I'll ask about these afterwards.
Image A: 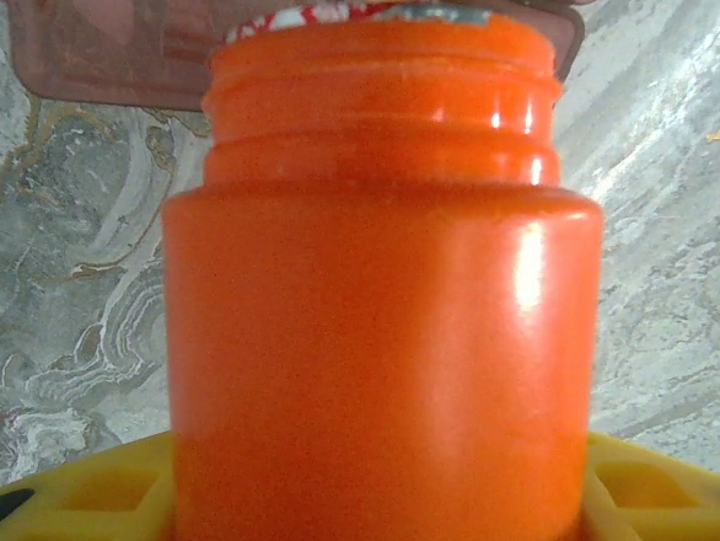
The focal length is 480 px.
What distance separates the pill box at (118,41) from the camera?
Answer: about 0.098m
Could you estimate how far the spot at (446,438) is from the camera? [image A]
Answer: about 0.051m
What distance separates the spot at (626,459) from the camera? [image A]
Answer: about 0.069m
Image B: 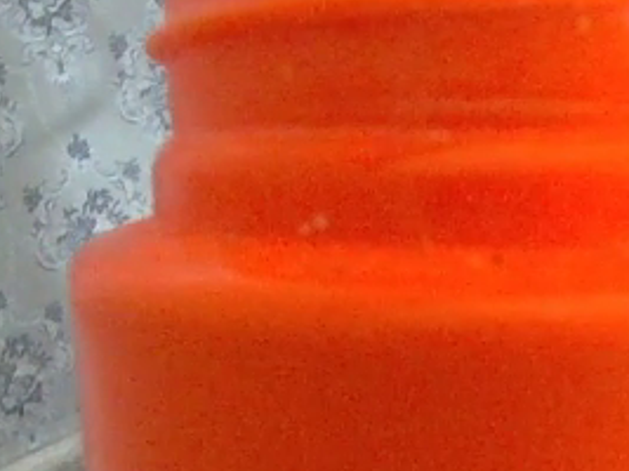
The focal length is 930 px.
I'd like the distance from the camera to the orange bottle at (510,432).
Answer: about 0.044m
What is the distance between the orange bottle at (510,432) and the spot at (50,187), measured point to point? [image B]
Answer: about 0.476m
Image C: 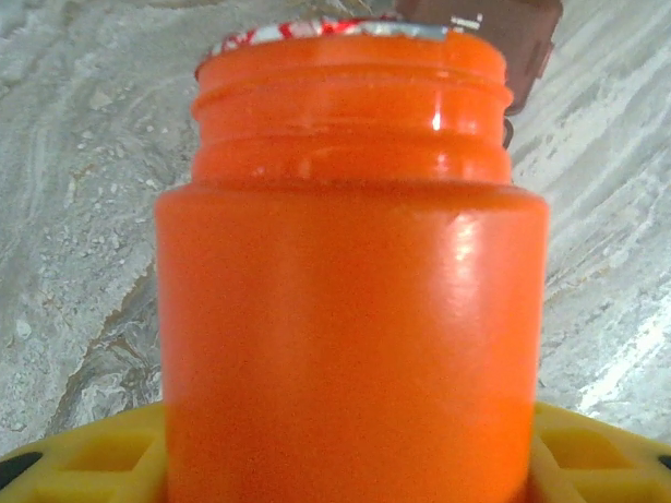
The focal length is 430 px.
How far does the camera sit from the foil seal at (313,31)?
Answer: about 0.050m
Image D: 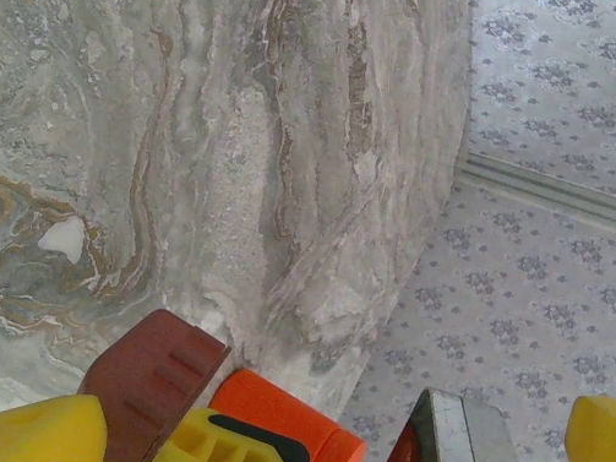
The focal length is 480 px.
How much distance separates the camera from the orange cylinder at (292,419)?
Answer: about 0.335m
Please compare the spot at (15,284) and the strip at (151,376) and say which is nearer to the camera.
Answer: the strip at (151,376)
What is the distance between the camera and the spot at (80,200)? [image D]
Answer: about 0.199m
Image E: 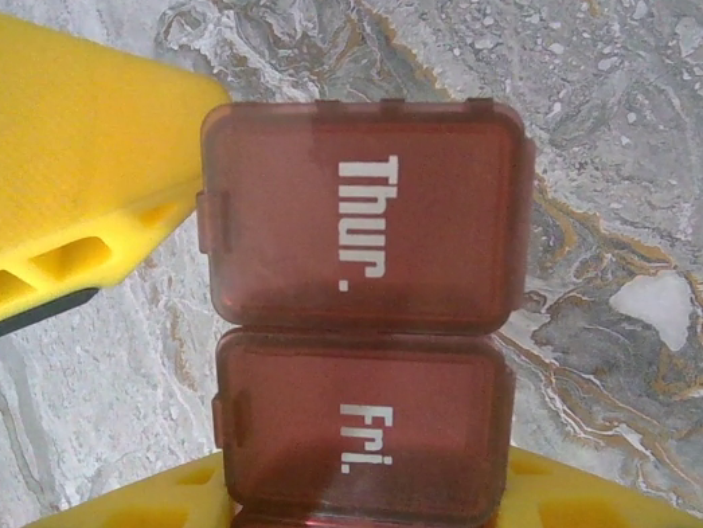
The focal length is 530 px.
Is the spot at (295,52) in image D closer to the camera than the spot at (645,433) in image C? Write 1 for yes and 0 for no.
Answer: 0
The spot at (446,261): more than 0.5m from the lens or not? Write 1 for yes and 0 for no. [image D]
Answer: 1
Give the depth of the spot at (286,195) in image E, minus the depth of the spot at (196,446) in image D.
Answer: -0.094m
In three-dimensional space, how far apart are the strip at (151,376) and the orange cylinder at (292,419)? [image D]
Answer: about 0.251m
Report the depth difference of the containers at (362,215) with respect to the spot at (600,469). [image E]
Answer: about -0.081m
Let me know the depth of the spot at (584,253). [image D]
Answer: about 0.745m
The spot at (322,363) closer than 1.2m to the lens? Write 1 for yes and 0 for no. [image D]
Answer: 1
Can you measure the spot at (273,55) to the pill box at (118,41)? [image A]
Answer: about 0.064m
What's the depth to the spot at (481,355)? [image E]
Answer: about 0.065m
